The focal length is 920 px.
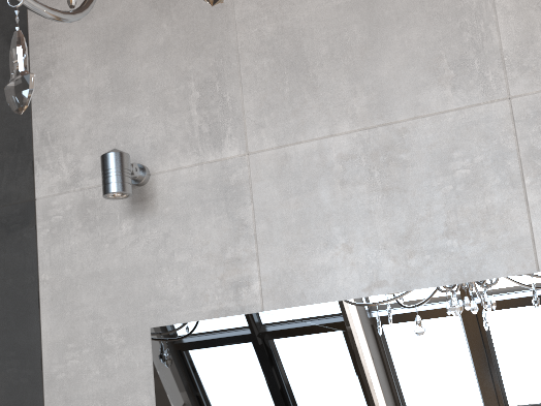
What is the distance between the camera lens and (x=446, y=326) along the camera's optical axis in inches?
109

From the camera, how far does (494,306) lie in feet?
8.94

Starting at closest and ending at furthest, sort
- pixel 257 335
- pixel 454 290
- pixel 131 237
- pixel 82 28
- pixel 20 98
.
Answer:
pixel 20 98, pixel 454 290, pixel 257 335, pixel 131 237, pixel 82 28

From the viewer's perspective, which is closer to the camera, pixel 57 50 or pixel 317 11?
pixel 317 11

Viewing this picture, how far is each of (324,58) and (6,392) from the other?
155 cm

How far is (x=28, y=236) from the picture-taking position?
3.32 m

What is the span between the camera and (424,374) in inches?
109

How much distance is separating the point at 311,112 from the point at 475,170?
579mm

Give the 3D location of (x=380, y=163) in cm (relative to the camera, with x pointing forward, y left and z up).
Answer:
(294, -35, 12)

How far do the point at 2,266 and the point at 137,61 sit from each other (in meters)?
0.89

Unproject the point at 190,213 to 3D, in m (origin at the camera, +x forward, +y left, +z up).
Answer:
(3.15, 0.28, -0.04)

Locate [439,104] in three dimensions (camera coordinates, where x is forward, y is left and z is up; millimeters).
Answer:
(2912, -528, 307)

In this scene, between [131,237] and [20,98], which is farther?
[131,237]

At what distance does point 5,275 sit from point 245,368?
905 mm

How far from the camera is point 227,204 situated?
3108 millimetres

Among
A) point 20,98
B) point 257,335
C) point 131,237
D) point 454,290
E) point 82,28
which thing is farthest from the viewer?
point 82,28

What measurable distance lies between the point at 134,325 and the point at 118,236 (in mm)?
330

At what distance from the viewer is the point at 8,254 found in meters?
3.18

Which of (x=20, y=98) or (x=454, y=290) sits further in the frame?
(x=454, y=290)

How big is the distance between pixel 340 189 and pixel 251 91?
1.59 feet

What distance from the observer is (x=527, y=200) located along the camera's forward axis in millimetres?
2760

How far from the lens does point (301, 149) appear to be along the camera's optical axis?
10.0 ft

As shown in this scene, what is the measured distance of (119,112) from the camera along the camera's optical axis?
10.9 feet
